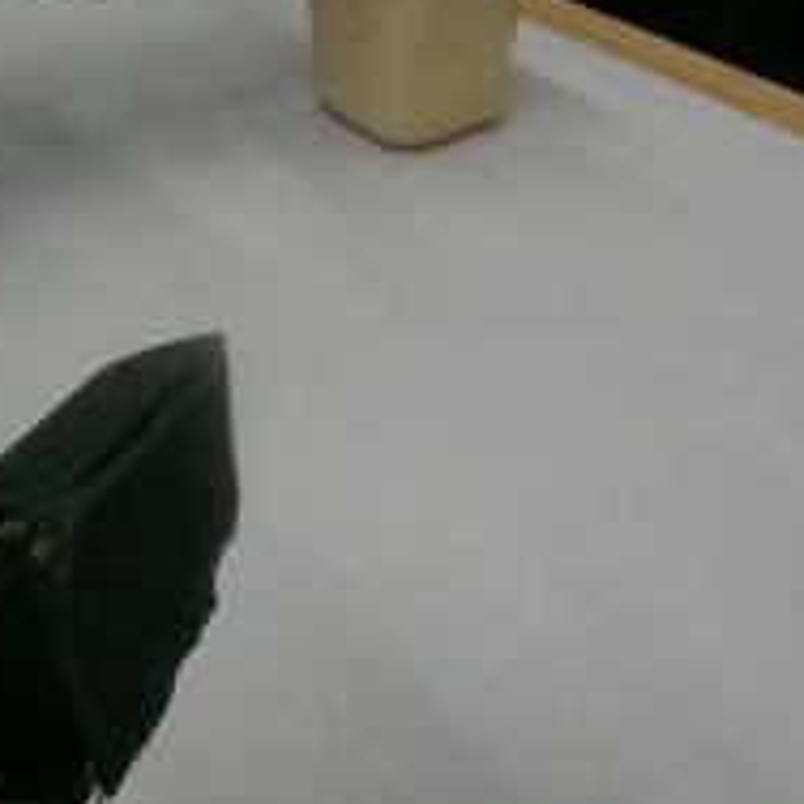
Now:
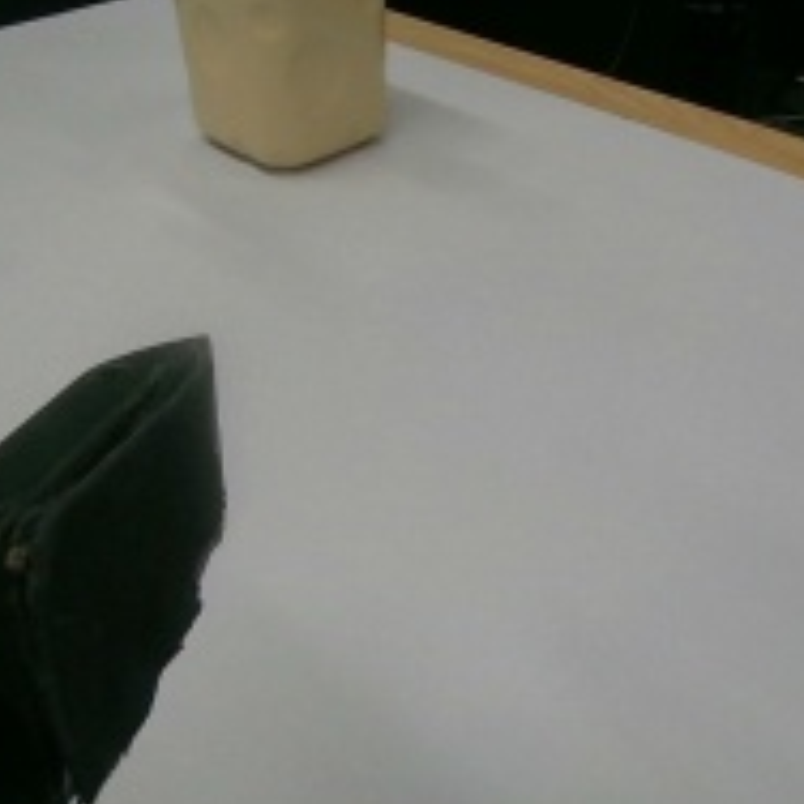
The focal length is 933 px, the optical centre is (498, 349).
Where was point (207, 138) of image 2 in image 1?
[326, 109]
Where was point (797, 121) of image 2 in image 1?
out of view
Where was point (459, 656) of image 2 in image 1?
[568, 693]
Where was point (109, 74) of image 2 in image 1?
[230, 31]
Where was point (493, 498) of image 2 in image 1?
[607, 524]
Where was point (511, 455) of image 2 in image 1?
[626, 479]
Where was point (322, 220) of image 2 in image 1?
[440, 205]
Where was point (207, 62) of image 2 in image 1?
[335, 32]
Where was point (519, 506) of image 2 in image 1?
[633, 536]
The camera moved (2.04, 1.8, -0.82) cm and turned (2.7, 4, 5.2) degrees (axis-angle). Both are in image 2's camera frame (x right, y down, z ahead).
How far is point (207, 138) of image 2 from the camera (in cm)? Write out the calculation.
Match in image 1: (326, 109)
Lens distortion: small
Corrected for the turn = (326, 109) rotated by (-2.7, -4, -5.2) degrees = (241, 171)
Shift in x = 241 − 207 = 34 px
Pixels from centre = 241 − 498 = -257 px
Depth = (focal length × move right − pixels from centre × move ahead) ÷ shift = (933 × 2.04 − (-257) × (-0.82)) ÷ 34 = (1903.32 − 210.74) ÷ 34 = 1692.58 ÷ 34 = 49.8 cm
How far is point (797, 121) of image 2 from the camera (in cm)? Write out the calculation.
Match in image 1: out of view, so can't triangulate
Estimated depth ≈ 207.2 cm
